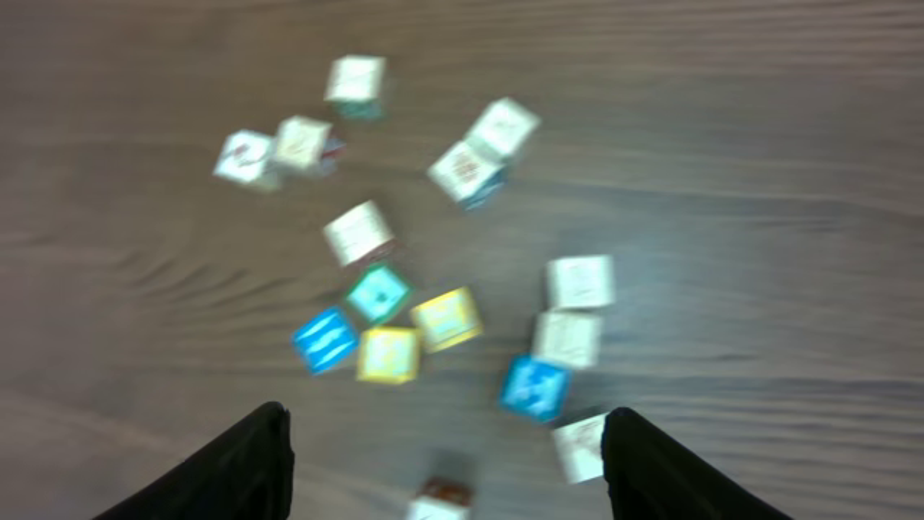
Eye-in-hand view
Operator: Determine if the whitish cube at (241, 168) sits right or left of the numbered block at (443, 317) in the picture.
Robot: Left
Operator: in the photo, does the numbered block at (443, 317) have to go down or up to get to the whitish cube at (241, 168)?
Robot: Up
